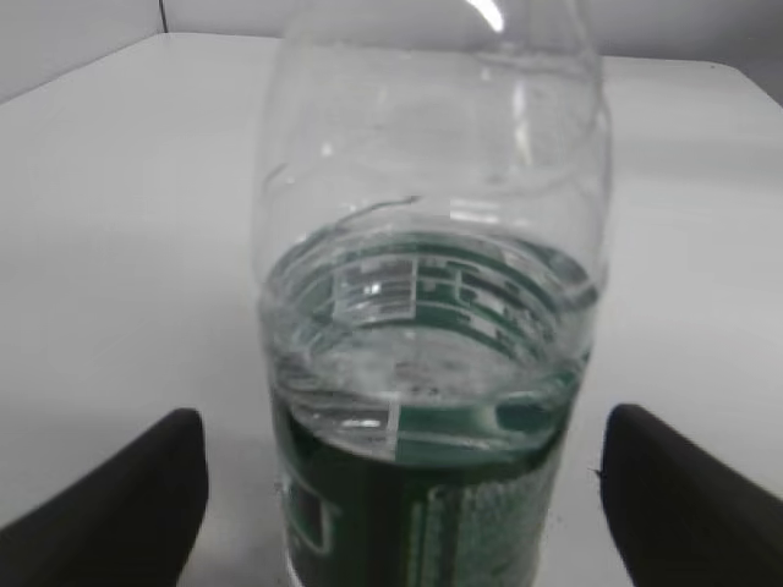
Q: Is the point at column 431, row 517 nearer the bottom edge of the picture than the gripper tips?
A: yes
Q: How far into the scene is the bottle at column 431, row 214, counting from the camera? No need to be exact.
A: 32 centimetres
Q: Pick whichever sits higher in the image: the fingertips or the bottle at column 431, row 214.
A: the bottle at column 431, row 214
